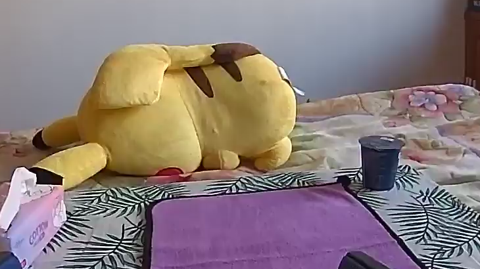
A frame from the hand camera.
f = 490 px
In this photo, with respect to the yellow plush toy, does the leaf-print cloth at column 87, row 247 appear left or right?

left

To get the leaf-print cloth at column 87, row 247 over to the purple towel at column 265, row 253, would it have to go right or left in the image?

right

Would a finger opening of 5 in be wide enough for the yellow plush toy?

no

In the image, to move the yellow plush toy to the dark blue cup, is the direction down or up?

down

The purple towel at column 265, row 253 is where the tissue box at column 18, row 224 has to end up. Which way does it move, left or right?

right

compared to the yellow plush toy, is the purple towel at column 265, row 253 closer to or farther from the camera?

closer

